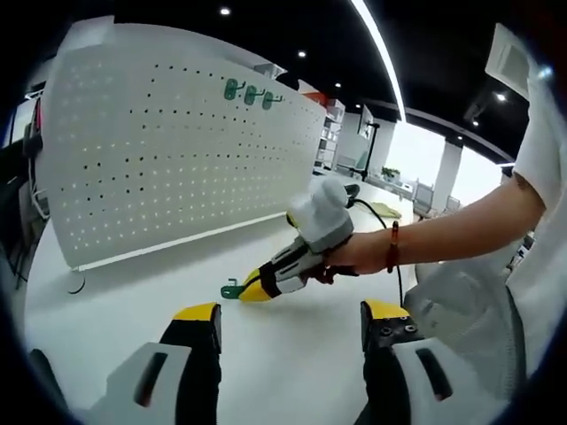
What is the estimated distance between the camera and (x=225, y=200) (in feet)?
1.321

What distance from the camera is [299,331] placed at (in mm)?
228

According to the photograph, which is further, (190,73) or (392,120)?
(392,120)

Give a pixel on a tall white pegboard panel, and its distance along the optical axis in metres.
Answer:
[177, 151], 0.271 metres

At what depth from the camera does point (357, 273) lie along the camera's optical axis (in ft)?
0.826

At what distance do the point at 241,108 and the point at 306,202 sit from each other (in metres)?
0.261

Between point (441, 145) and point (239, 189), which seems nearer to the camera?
point (239, 189)

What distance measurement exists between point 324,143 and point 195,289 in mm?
4803

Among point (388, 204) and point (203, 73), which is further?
point (388, 204)

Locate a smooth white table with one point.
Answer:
(134,293)

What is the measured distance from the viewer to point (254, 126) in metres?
0.375

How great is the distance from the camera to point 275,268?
25.9 centimetres

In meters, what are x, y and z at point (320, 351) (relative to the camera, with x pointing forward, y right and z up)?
(0.200, 0.043, -0.179)

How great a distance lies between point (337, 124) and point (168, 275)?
202.53 inches

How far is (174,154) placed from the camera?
26.7cm

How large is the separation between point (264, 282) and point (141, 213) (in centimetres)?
24.6

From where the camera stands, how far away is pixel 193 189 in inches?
12.93

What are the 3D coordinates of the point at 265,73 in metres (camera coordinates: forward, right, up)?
(2.271, -0.347, 2.212)

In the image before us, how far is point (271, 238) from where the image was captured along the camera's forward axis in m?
0.453
